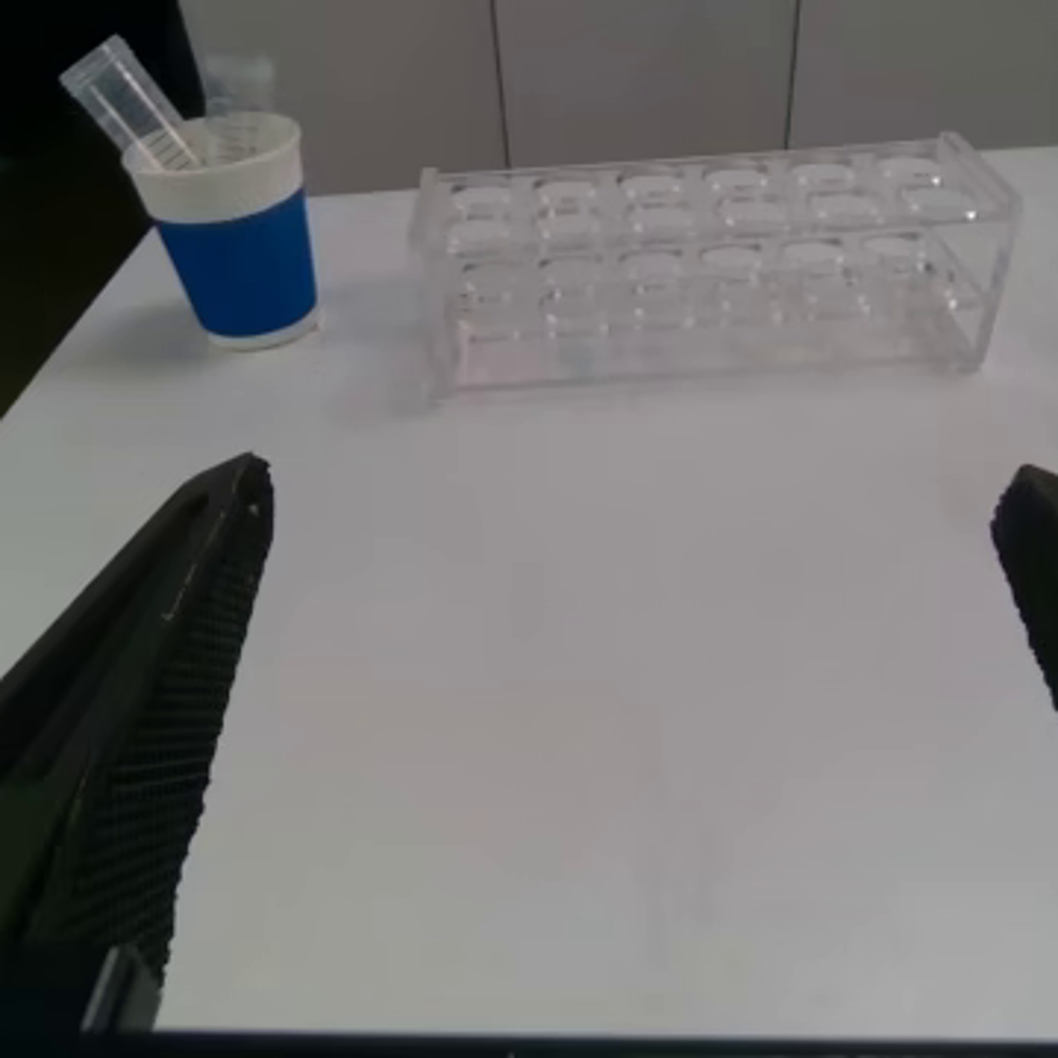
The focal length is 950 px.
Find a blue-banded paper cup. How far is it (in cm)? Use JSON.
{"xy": [224, 207], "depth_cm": 40.7}
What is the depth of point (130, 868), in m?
0.078
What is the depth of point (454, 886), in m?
0.242
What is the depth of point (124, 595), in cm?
9.0
